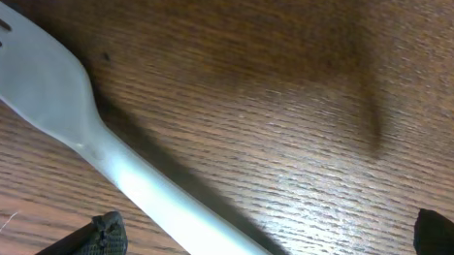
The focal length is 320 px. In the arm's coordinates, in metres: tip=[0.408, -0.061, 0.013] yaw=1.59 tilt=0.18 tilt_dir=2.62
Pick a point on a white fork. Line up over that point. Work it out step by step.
White fork: at (29, 71)
Spot straight below the gripper: (257, 194)
Error right in the image: about -0.068 m
Error up in the image: about 0.046 m
Image right, in the arm's axes = (cos(yaw), sin(yaw)) = (cos(1.59), sin(1.59)) = (-0.019, 1.000)
Image up, in the arm's axes = (-sin(yaw), cos(yaw)) = (-1.000, -0.019)
Move = error right * image right + error up * image up = -0.068 * (-0.019, 1.000) + 0.046 * (-1.000, -0.019) = (-0.045, -0.069) m
Goal = tip + move = (0.408, -0.061) + (-0.045, -0.069) = (0.363, -0.130) m
Length of the move = sqrt((-0.045)^2 + (-0.069)^2) = 0.082 m
Lined up already (within 0.02 m)? 0.082 >= 0.02, so no
